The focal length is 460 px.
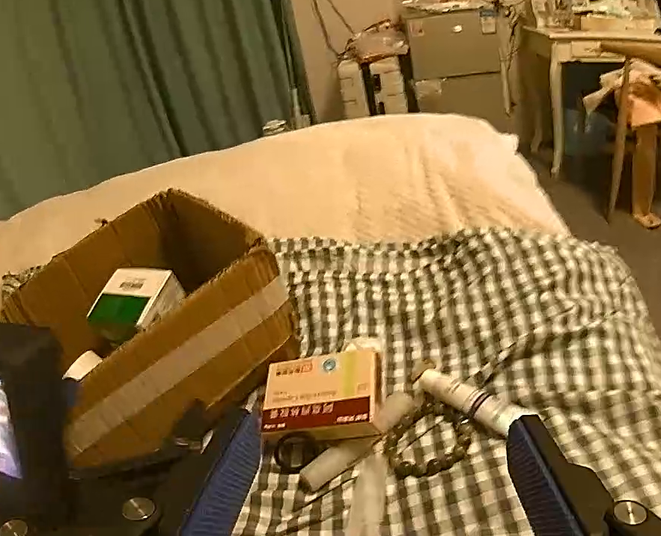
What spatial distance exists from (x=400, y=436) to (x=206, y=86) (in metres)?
2.420

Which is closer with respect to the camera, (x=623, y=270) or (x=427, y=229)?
(x=623, y=270)

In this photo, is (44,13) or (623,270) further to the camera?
(44,13)

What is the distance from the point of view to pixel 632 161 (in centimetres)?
145.1

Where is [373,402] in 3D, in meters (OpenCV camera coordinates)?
(0.034, 0.108, 0.361)

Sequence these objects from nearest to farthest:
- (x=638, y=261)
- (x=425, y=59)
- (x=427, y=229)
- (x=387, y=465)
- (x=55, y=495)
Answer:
(x=55, y=495) < (x=387, y=465) < (x=427, y=229) < (x=638, y=261) < (x=425, y=59)

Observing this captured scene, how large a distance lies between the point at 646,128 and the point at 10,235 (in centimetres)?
196.3

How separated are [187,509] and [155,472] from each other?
160 millimetres

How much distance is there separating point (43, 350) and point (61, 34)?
2.127 metres

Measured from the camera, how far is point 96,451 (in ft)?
1.087

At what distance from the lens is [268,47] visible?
224.5 centimetres

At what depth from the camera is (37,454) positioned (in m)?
0.147

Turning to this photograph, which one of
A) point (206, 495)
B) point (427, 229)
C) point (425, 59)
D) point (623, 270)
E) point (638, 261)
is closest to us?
point (206, 495)

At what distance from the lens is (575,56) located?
5.428ft

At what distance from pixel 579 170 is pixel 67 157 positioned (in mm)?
2313

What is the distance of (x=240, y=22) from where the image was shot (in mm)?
2162

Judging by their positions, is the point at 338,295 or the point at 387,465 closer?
the point at 387,465

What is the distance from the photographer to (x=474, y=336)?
1.462 ft

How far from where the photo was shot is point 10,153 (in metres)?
1.311

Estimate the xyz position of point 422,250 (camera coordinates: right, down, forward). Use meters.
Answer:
(0.112, -0.022, 0.560)

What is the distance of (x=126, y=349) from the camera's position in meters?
0.332

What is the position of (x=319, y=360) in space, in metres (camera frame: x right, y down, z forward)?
(-0.010, 0.081, 0.400)

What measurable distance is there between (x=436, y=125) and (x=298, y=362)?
1.620ft
